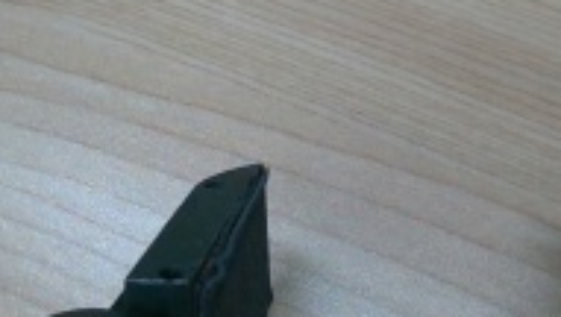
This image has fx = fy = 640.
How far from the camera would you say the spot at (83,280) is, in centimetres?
around 11.8cm
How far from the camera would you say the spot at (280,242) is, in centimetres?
around 11.7cm
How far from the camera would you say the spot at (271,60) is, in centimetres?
around 13.8cm
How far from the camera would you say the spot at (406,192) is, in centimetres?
around 11.8cm
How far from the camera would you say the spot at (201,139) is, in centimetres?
around 13.0cm
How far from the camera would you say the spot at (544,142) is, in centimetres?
around 12.0cm
